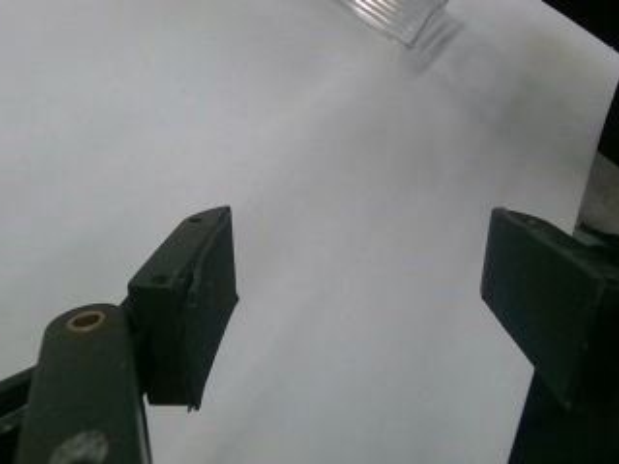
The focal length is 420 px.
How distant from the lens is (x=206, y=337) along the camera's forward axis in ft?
0.276

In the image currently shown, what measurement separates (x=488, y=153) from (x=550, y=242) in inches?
9.41

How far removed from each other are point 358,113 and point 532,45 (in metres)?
0.239

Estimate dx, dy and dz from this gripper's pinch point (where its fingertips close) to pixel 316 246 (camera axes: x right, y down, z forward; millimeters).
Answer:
(-8, 6, 109)

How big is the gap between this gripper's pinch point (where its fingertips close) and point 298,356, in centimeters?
9.7

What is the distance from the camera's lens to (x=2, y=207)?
0.602 feet

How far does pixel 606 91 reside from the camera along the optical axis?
397 mm

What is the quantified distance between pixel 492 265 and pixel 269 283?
117 mm

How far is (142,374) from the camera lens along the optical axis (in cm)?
7.2

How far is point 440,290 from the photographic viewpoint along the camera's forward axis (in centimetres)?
23.0

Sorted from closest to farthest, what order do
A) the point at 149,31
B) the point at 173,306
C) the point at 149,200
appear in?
the point at 173,306 → the point at 149,200 → the point at 149,31

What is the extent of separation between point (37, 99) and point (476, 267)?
0.838ft

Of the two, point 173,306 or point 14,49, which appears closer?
point 173,306

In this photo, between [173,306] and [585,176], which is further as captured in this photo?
[585,176]

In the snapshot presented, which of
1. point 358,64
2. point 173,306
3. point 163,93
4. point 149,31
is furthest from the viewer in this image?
point 358,64

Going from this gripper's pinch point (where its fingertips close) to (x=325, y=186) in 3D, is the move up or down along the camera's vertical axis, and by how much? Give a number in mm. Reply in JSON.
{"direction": "up", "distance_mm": 28}

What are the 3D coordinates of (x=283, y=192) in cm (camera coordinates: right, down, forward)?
(-1.4, -2.2, 23.1)

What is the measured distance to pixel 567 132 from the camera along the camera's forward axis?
345 mm

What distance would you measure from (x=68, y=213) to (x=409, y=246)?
173 mm

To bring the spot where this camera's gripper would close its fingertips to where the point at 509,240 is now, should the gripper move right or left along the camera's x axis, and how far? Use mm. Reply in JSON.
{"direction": "right", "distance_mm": 35}

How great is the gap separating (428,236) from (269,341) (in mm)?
115

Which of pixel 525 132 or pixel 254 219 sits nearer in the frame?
pixel 254 219

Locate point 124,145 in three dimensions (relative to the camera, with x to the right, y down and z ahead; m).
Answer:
(-0.095, -0.044, 0.216)

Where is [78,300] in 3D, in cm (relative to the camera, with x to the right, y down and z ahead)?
(-9.5, 2.8, 17.4)

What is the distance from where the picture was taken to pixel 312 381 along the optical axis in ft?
0.610

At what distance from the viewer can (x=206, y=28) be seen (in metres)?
0.277

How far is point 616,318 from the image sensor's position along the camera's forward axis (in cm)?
7.0
